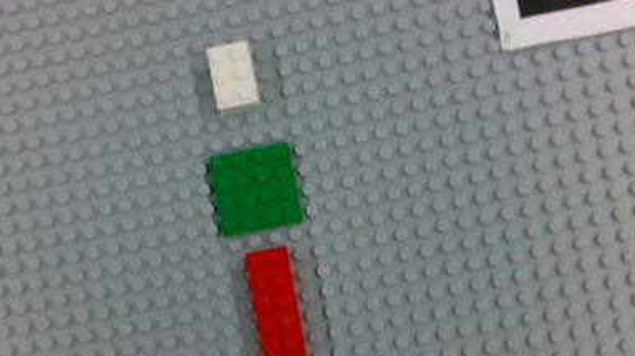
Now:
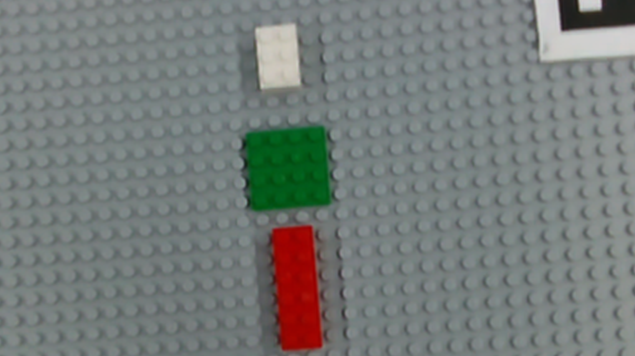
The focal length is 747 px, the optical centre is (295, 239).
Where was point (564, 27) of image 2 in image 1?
[523, 13]
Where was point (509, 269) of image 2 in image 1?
[494, 270]
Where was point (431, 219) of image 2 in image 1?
[409, 226]
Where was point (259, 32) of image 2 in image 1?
[210, 52]
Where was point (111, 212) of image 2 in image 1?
[79, 254]
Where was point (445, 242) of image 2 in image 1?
[425, 249]
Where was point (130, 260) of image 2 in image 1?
[103, 301]
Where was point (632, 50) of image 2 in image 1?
[597, 29]
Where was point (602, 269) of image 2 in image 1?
[591, 260]
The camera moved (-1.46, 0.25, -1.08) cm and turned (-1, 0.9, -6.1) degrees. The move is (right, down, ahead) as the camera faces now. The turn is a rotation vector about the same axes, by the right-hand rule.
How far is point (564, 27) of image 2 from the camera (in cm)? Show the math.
Same point in image 1: (523, 13)
Lens distortion: small
Corrected for the turn = (523, 13) rotated by (1, -0.9, 6.1) degrees = (535, 25)
Disparity in x = 535 − 564 = -29 px
Pixels from centre = 535 − 295 = 240 px
Depth = (focal length × move right − pixels from centre × move ahead) / disparity = (747 × (-1.46) − 240 × (-1.08)) / (-29) = (-1090.62 − (-259.2)) / (-29) = -831.42 / (-29) = 28.7 cm
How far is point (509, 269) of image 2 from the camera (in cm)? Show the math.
Same point in image 1: (494, 270)
Lens distortion: small
Corrected for the turn = (494, 270) rotated by (1, -0.9, 6.1) degrees = (478, 277)
Disparity in x = 478 − 509 = -31 px
Pixels from centre = 478 − 295 = 183 px
Depth = (focal length × move right − pixels from centre × move ahead) / disparity = (747 × (-1.46) − 183 × (-1.08)) / (-31) = (-1090.62 − (-197.64)) / (-31) = -892.98 / (-31) = 28.8 cm
